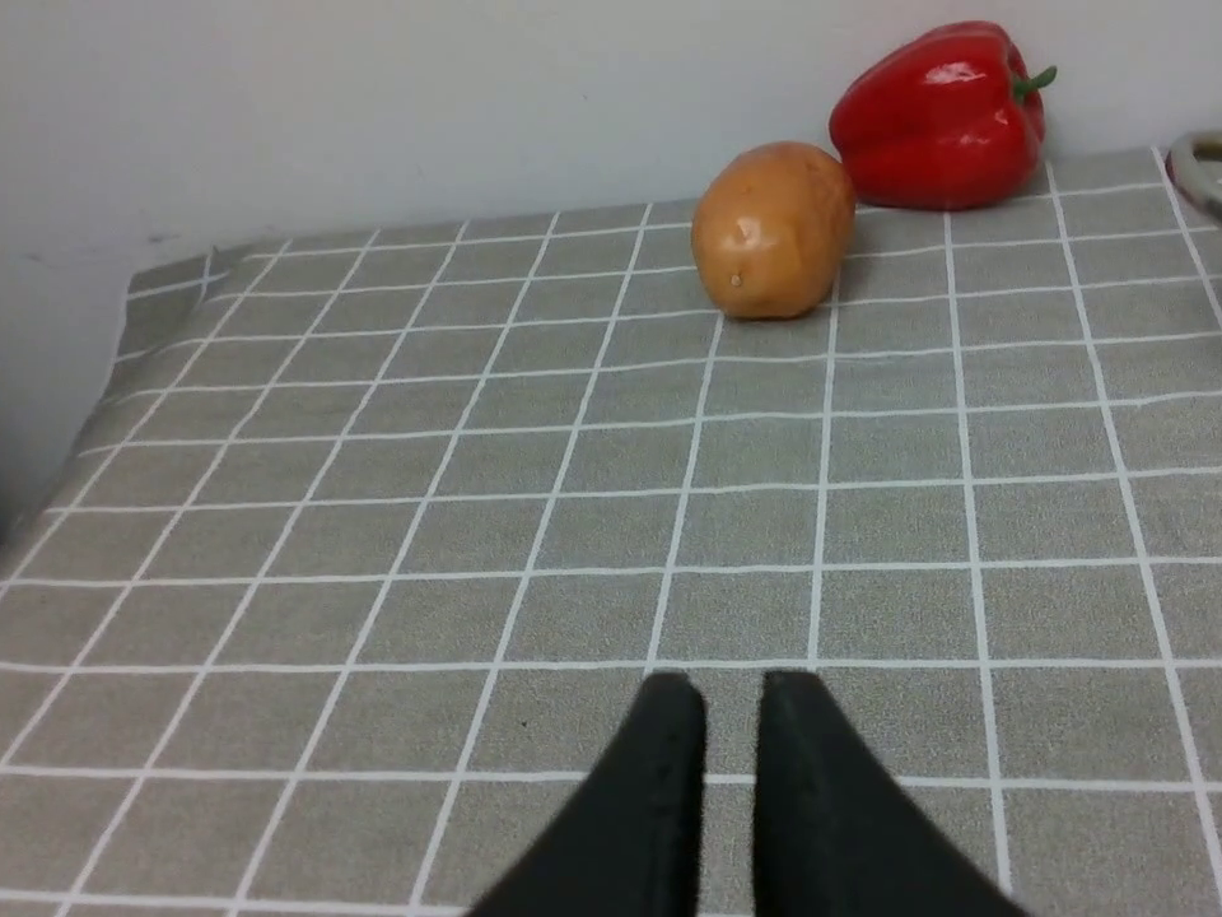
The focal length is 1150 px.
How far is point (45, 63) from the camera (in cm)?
55.2
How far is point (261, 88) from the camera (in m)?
0.55
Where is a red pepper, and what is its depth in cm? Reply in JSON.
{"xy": [940, 116], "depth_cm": 47.7}
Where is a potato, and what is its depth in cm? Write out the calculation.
Location: (774, 227)
Endpoints: (773, 143), (773, 319)
Span in pixels = 319 - 143 = 176 px
True span ≈ 7.1 cm
Depth = focal length * true span / span in pixels = 1150 * 7.1 / 176 = 46.4 cm
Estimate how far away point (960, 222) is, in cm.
49.6
